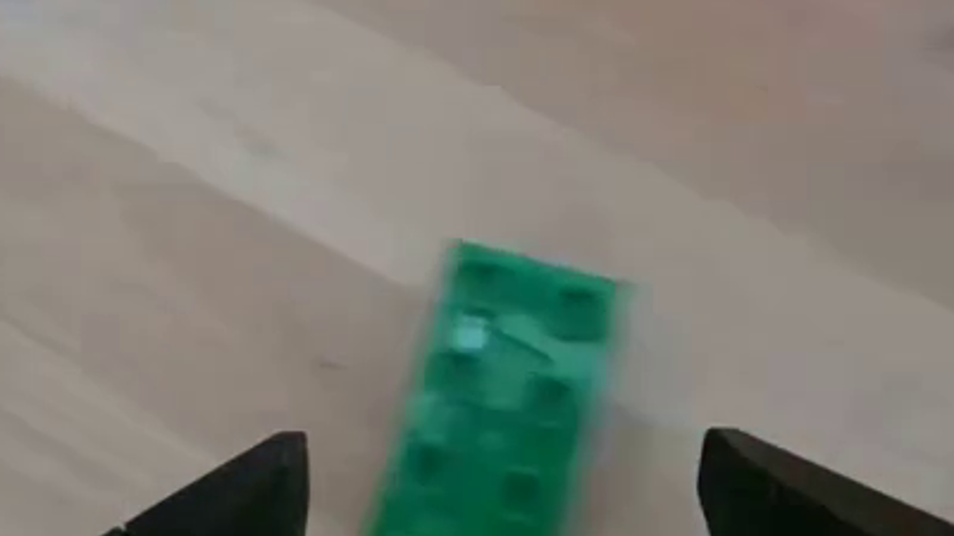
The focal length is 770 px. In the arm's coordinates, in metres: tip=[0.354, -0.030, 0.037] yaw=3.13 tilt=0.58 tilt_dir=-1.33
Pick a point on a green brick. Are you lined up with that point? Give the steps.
Green brick: pixel (511, 370)
Spot straight below the gripper: (512, 465)
Error right in the image ≈ 0.000 m
Error up in the image ≈ 0.018 m
Image right, in the arm's axes = (cos(yaw), sin(yaw)) = (cos(3.13), sin(3.13)) = (-1.000, 0.012)
Image up, in the arm's axes = (-sin(yaw), cos(yaw)) = (-0.012, -1.000)
Move = error right × image right + error up × image up = 0.000 × (-1.000, 0.012) + 0.018 × (-0.012, -1.000) = (0.000, -0.018) m
Target = tip + move = (0.354, -0.030) + (0.000, -0.018) = (0.354, -0.048) m
Distance to move = √(0.000² + (-0.018)²) = 0.018 m
Lined up (within 0.02 m)? 0.018 < 0.02, so yes
